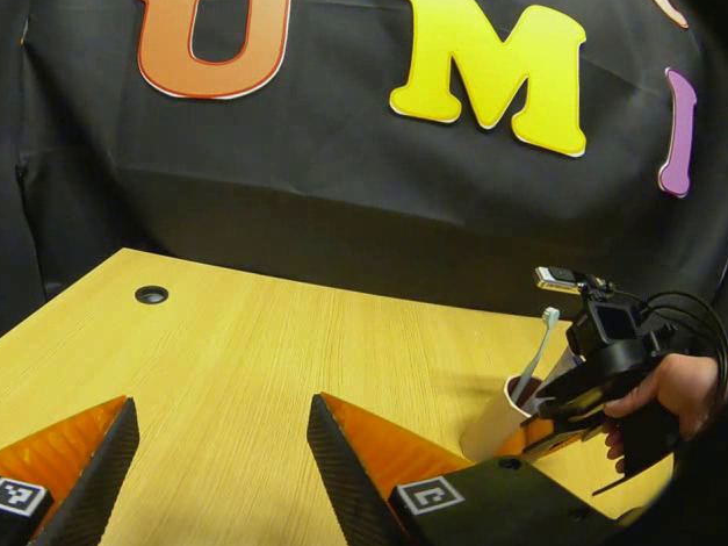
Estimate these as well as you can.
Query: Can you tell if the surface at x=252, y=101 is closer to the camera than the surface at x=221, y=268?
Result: Yes.
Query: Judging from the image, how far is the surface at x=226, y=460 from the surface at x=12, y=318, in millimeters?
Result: 667mm.
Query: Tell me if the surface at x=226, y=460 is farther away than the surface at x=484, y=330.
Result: No.
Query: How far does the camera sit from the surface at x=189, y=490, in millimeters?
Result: 243mm.
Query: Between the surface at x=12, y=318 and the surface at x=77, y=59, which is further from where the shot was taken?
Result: The surface at x=12, y=318.
